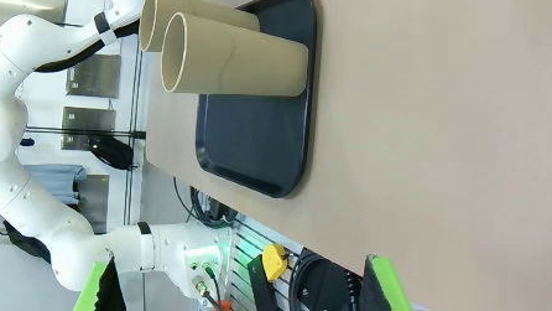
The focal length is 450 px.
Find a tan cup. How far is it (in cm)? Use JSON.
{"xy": [209, 57], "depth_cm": 44.4}
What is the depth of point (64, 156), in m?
4.160
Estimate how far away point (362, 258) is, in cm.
42.1
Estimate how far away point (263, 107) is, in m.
0.613
